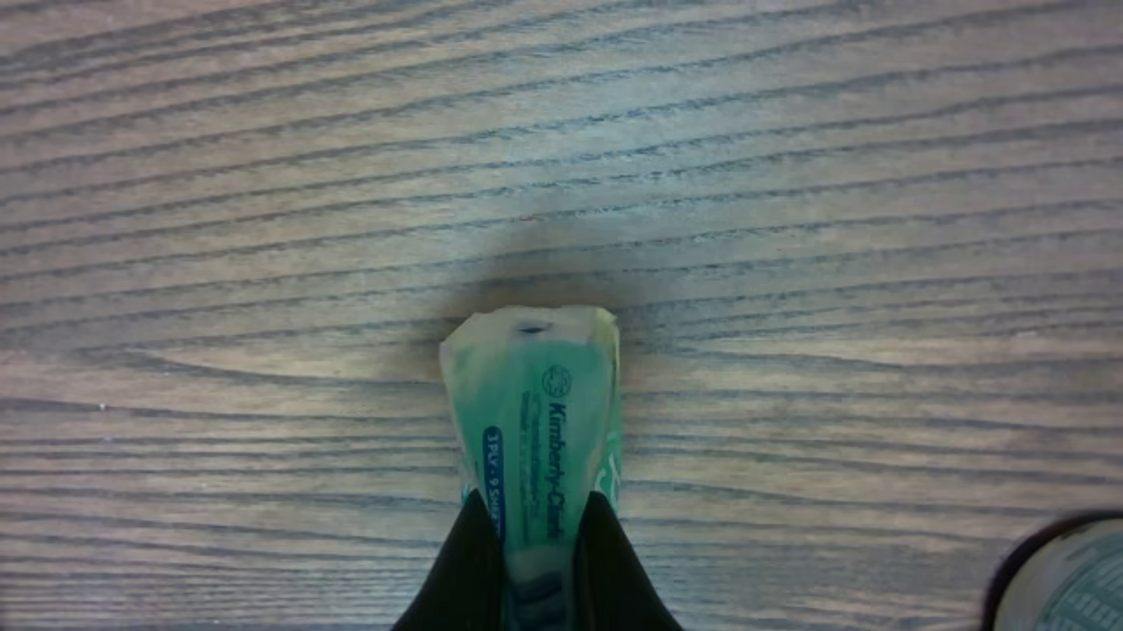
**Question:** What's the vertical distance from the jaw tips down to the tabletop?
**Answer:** Approximately 51 millimetres

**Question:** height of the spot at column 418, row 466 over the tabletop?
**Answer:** Approximately 0 millimetres

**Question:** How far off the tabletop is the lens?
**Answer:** Approximately 144 millimetres

